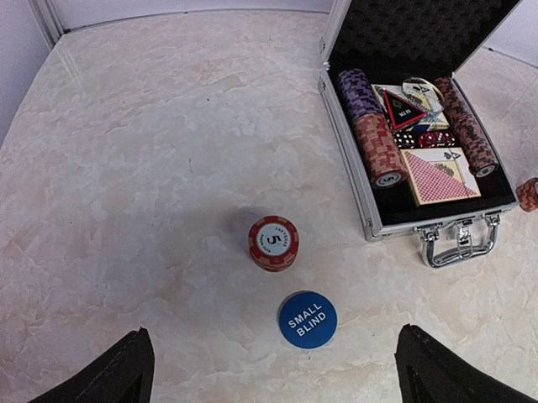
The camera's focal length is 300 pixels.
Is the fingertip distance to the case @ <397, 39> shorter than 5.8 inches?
no
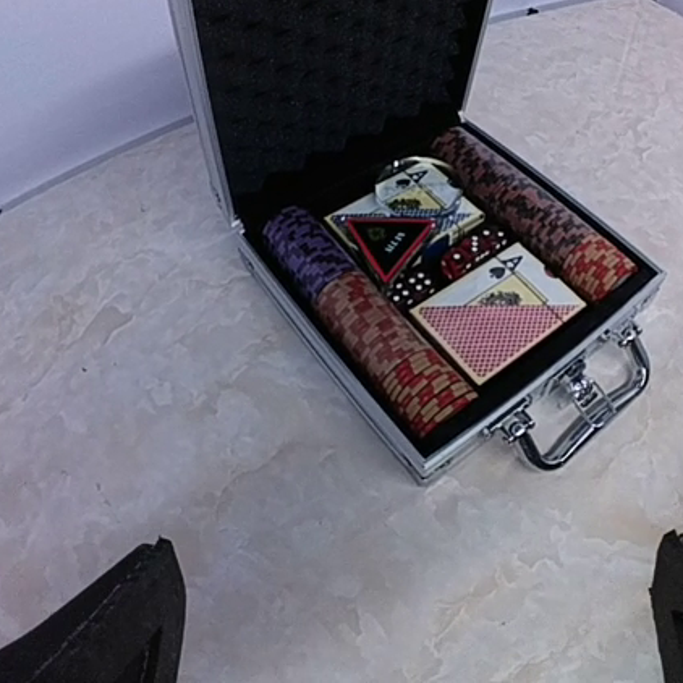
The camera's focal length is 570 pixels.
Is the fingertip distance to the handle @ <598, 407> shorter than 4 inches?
no
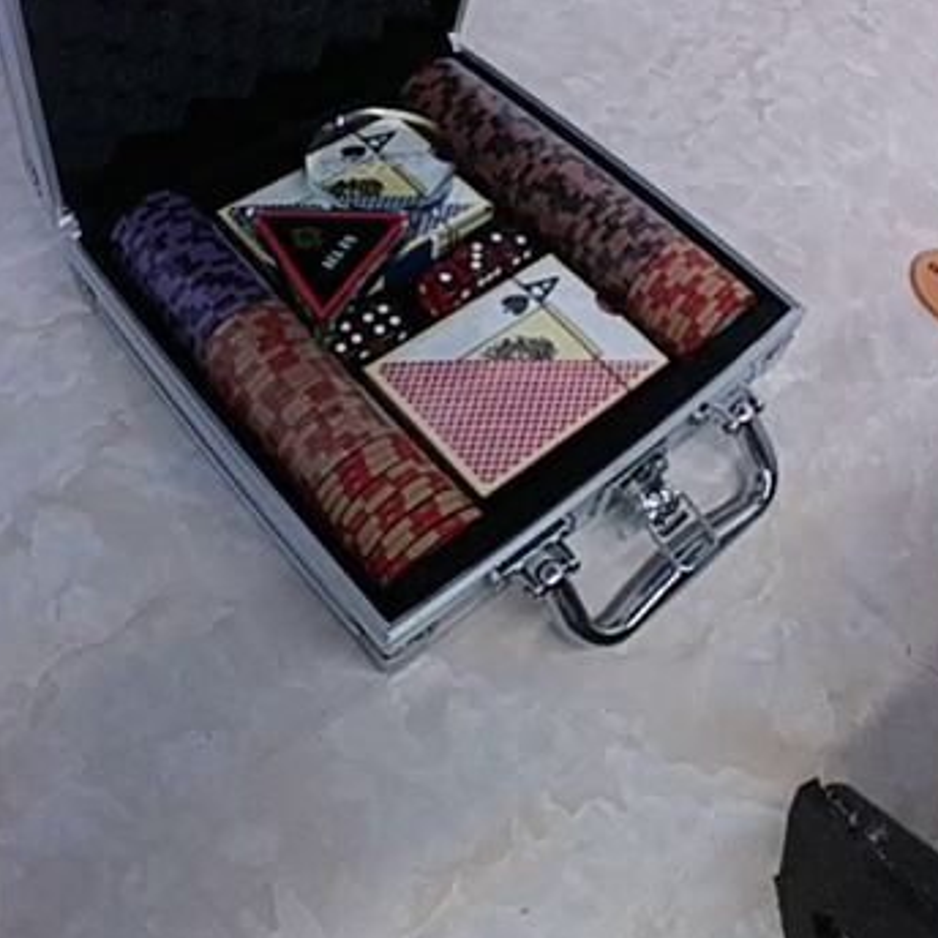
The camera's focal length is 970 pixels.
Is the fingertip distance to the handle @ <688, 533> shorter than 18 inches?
yes
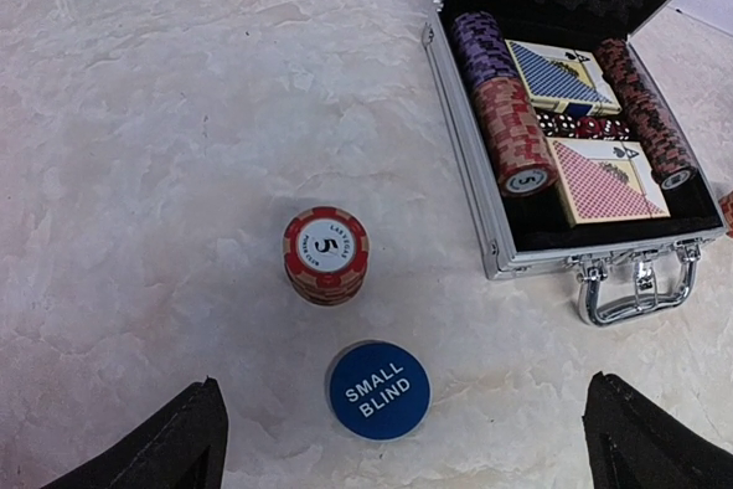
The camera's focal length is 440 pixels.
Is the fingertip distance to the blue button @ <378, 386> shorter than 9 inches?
yes
